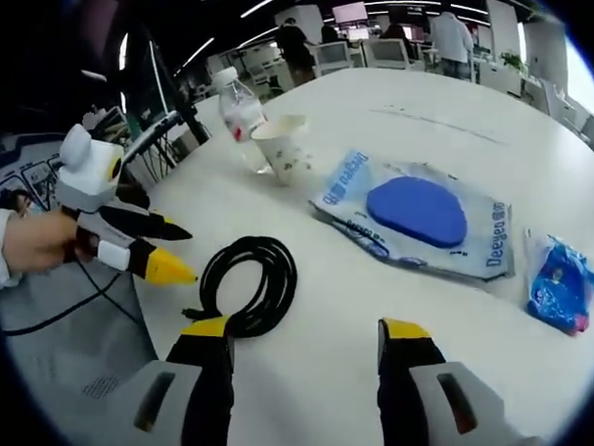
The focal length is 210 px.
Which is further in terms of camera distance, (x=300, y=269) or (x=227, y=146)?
(x=227, y=146)

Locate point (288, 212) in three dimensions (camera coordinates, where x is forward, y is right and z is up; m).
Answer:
(0.248, -0.010, 0.013)

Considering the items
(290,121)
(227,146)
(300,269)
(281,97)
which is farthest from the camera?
(281,97)

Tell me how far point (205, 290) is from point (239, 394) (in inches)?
4.44

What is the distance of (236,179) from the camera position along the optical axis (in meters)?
0.34

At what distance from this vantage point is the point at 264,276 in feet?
0.62

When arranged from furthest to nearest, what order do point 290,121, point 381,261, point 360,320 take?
point 290,121, point 381,261, point 360,320

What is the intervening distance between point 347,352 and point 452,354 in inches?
3.30

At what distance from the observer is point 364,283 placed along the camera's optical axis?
0.16 meters

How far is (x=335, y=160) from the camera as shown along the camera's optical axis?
0.29 m

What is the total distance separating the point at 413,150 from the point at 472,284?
209 millimetres

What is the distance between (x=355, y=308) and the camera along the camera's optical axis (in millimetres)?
151

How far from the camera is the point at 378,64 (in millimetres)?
1759

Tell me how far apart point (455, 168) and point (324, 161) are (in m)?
0.19

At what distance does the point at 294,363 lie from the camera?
0.444 feet

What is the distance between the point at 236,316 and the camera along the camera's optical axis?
16.7 centimetres

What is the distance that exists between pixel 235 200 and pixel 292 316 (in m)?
0.20

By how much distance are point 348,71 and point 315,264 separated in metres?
1.00

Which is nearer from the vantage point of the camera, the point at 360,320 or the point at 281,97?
the point at 360,320

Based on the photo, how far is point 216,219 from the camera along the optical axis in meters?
0.29

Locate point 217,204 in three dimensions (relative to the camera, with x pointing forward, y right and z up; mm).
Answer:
(310, -125, 30)

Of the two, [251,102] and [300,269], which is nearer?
[300,269]

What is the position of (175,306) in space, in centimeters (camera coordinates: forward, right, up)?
(20.5, -14.8, -9.9)
